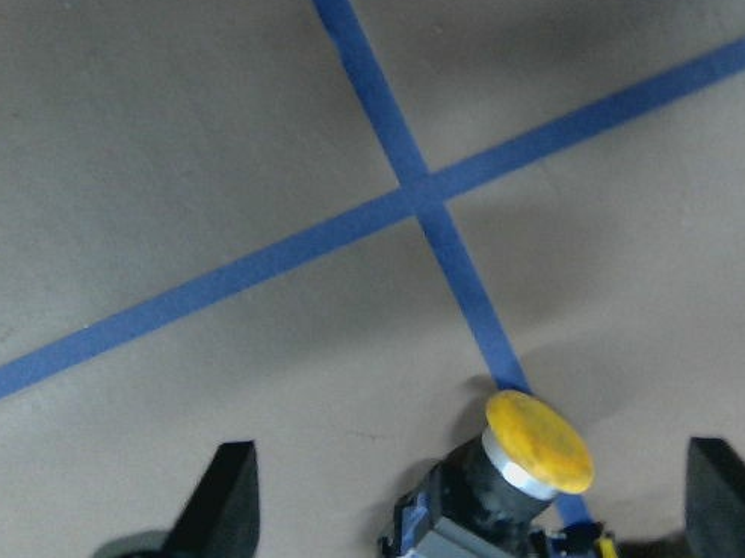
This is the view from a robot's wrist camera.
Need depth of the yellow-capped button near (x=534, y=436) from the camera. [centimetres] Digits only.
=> 21.0
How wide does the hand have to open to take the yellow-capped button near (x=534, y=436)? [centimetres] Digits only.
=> 3.8
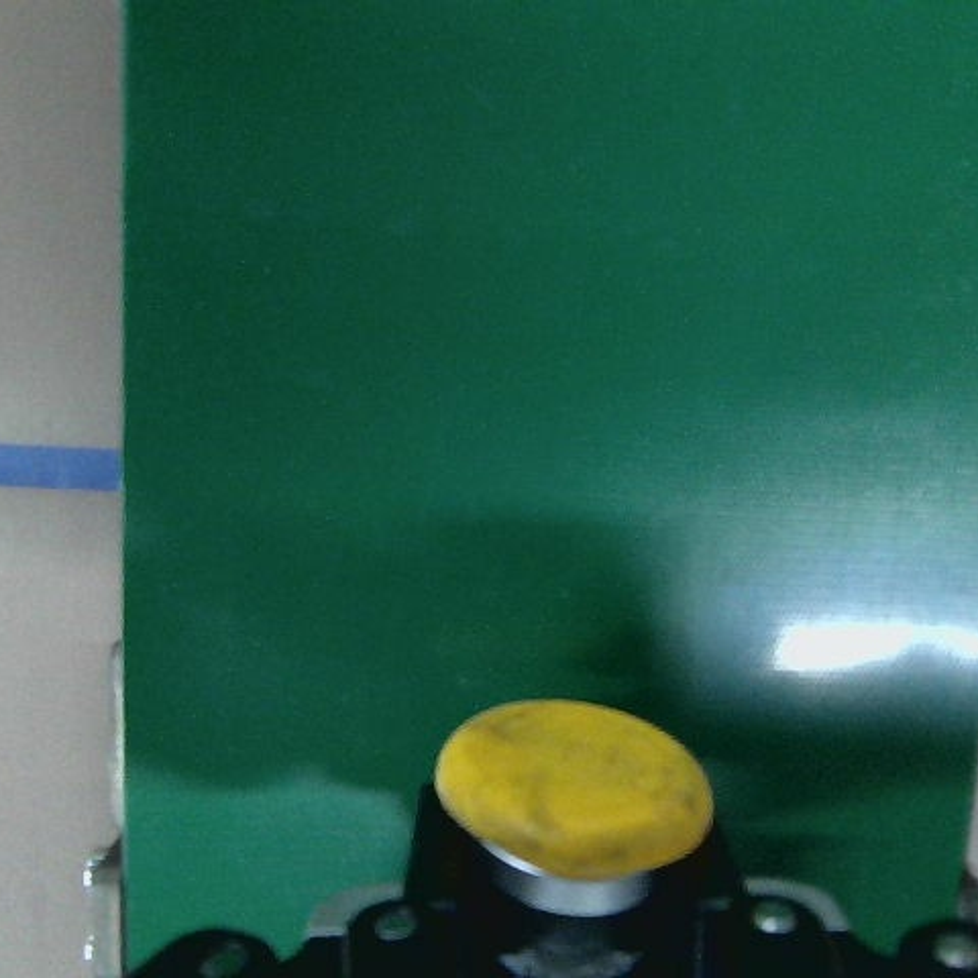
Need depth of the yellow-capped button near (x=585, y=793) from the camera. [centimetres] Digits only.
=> 13.4
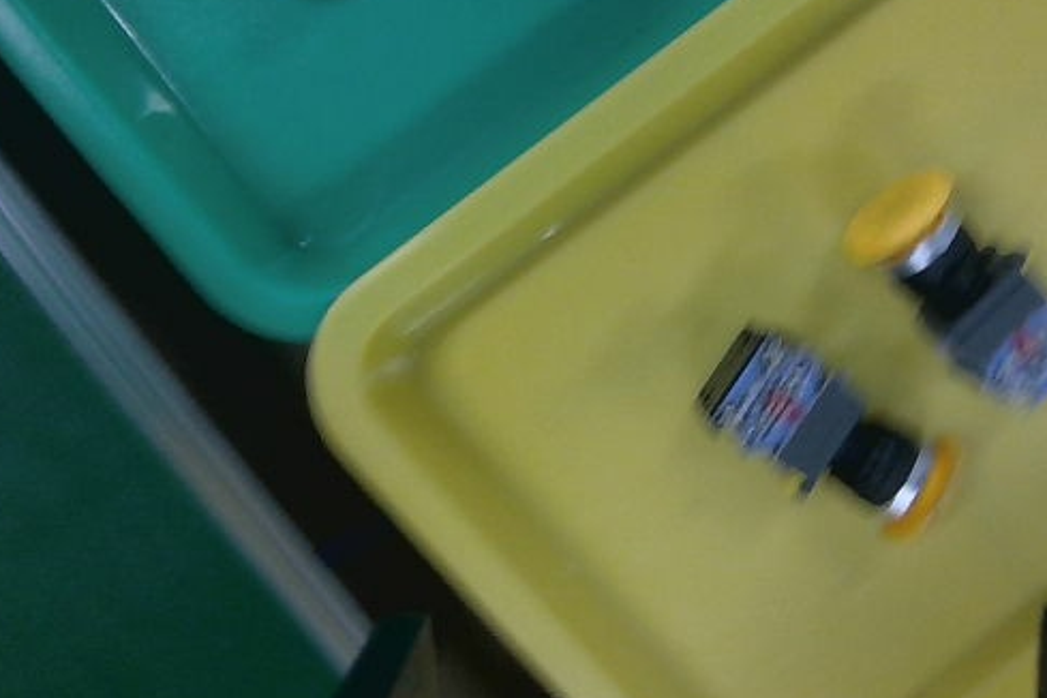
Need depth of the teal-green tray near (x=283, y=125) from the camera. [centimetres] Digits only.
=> 29.8
